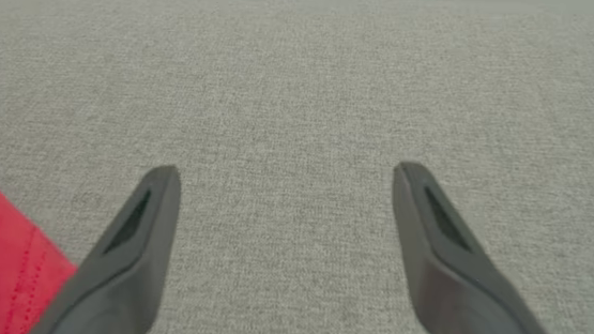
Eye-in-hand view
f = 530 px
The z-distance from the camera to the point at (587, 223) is 20.4 centimetres.
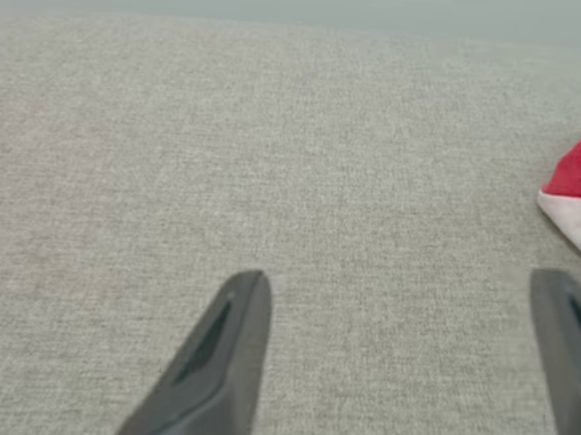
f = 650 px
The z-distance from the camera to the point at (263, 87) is 32.9 centimetres.
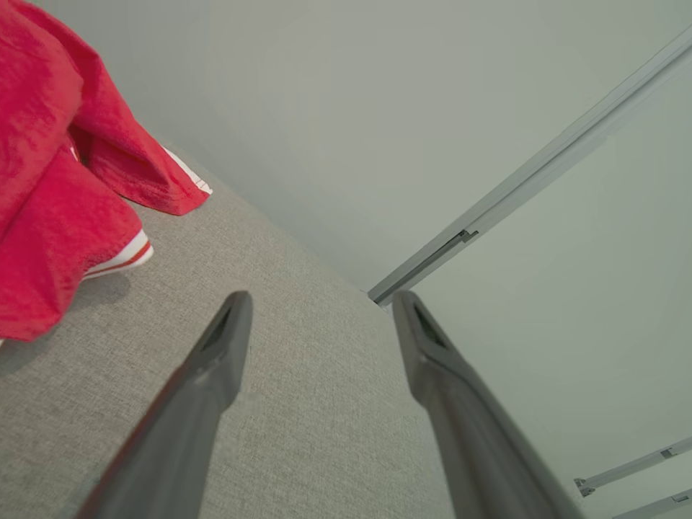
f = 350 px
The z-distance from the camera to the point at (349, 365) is 32.3 centimetres.
